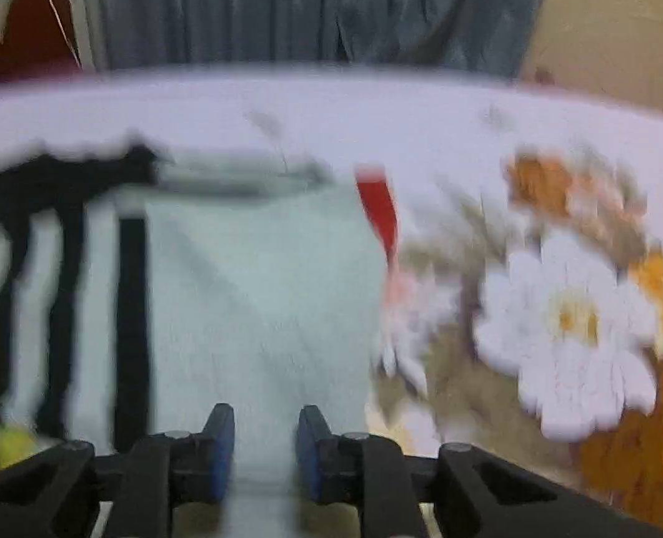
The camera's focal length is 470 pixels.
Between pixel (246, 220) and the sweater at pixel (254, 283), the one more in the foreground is the sweater at pixel (254, 283).
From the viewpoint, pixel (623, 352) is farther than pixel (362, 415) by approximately 0.044 m.
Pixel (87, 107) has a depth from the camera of 0.450 m.
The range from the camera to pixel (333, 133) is 0.404 m.
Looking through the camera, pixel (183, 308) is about 0.227 m away.
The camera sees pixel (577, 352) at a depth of 0.229 m.
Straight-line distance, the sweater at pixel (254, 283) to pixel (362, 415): 0.096 m.
